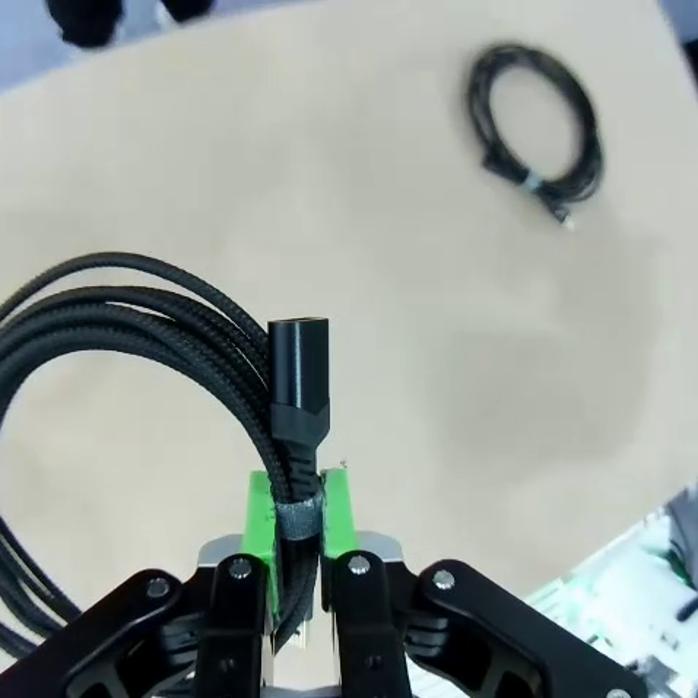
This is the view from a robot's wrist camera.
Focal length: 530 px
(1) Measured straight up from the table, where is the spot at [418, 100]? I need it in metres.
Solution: 0.000 m
